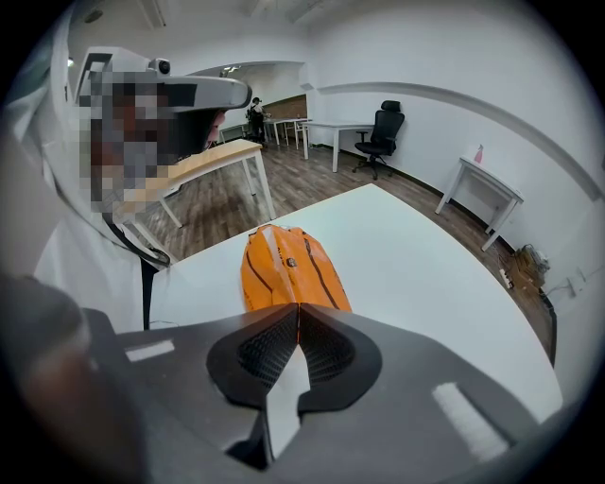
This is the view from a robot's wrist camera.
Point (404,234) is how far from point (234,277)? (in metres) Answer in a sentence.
They're about 0.35 m apart.
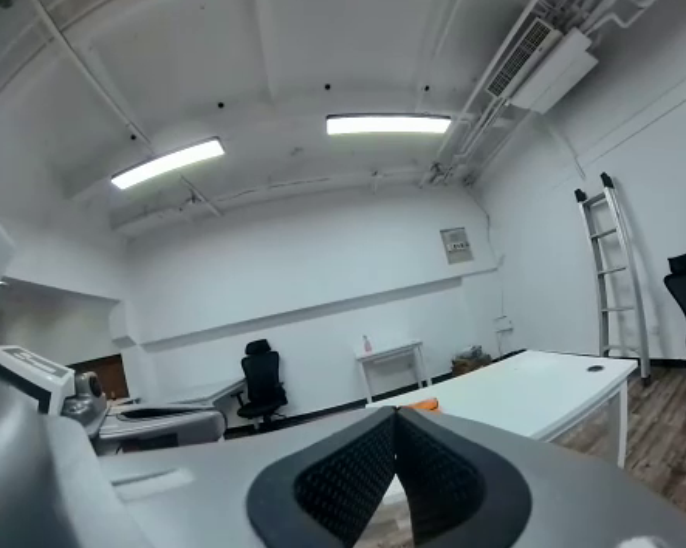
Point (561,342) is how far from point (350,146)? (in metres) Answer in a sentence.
They're about 3.36 m apart.
